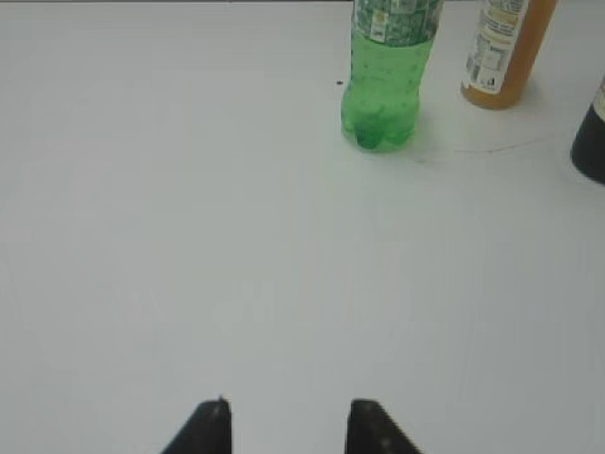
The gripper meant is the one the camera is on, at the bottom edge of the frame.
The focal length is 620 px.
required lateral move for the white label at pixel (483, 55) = right
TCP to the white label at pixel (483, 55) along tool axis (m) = 0.40
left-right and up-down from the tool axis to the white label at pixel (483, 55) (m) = right 0.15 and up 0.07
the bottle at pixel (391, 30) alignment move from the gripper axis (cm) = right 7 and up 8
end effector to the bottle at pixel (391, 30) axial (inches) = 12
